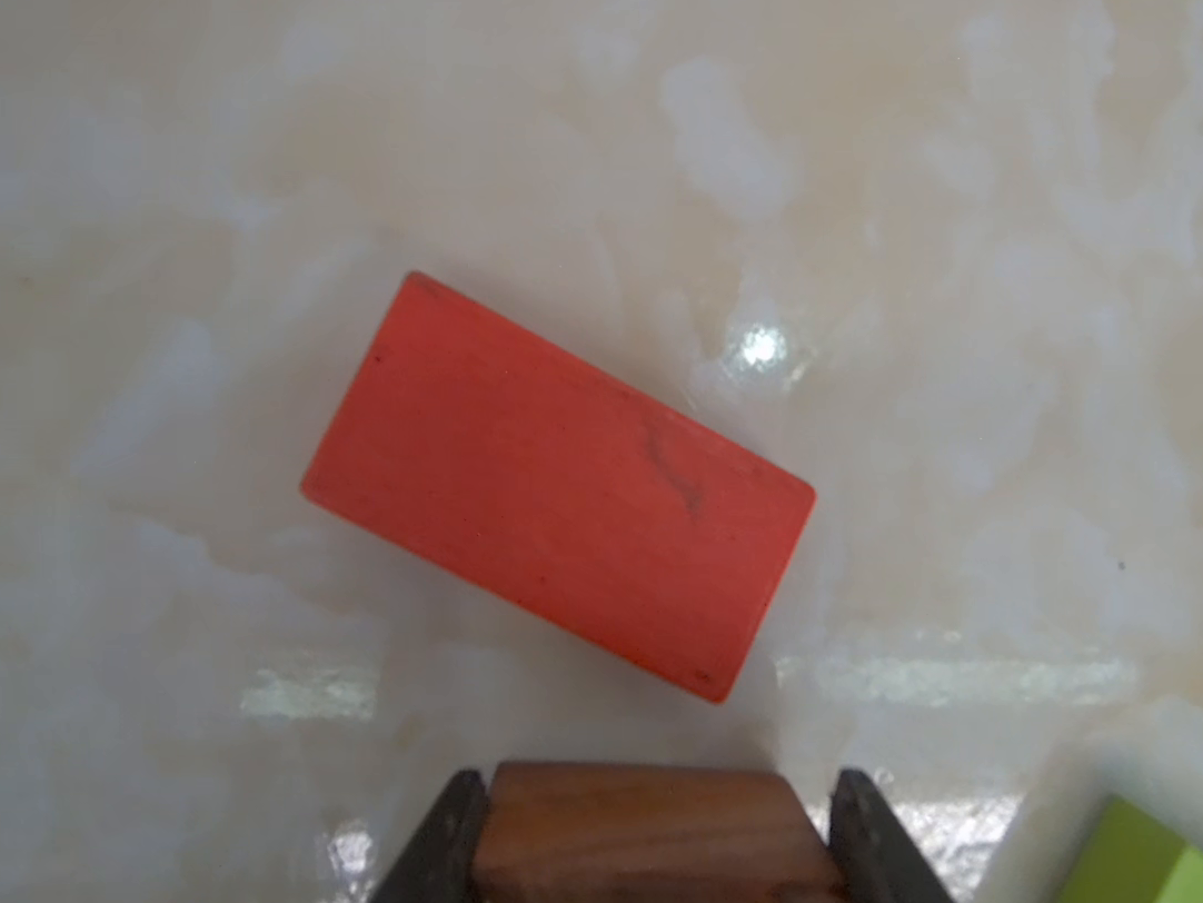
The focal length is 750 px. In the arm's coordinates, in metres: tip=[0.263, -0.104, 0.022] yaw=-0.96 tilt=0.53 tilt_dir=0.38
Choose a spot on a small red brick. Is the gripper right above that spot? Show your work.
Small red brick: at (554, 484)
Where the gripper would land: (665, 816)
Offset right in the image ≈ -0.014 m
Offset up in the image ≈ 0.041 m
Image right, in the arm's axes = (cos(yaw), sin(yaw)) = (cos(-0.96), sin(-0.96)) = (0.574, -0.819)
Image up, in the arm's axes = (-sin(yaw), cos(yaw)) = (0.819, 0.574)
Move = offset right × image right + offset up × image up = -0.014 × (0.574, -0.819) + 0.041 × (0.819, 0.574) = (0.026, 0.035) m
Goal = tip + move = (0.263, -0.104) + (0.026, 0.035) = (0.289, -0.069) m
Length of the move = √(0.026² + 0.035²) = 0.044 m
Lined up (within 0.02 m)? 0.044 ≥ 0.02, so no
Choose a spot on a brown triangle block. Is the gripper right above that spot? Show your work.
Brown triangle block: at (654, 853)
Where the gripper would land: (665, 816)
Offset right in the image ≈ -0.003 m
Offset up in the image ≈ 0.005 m, after correcting for the viewing angle (in raw pixels, the point is below the landing spot)
Image right, in the arm's axes = (cos(yaw), sin(yaw)) = (cos(-0.96), sin(-0.96)) = (0.574, -0.819)
Image up, in the arm's axes = (-sin(yaw), cos(yaw)) = (0.819, 0.574)
Move = offset right × image right + offset up × image up = -0.003 × (0.574, -0.819) + 0.005 × (0.819, 0.574) = (0.002, 0.005) m
Goal = tip + move = (0.263, -0.104) + (0.002, 0.005) = (0.265, -0.099) m
Length of the move = √(0.002² + 0.005²) = 0.005 m
Lined up (within 0.02 m)? 0.005 < 0.02, so yes
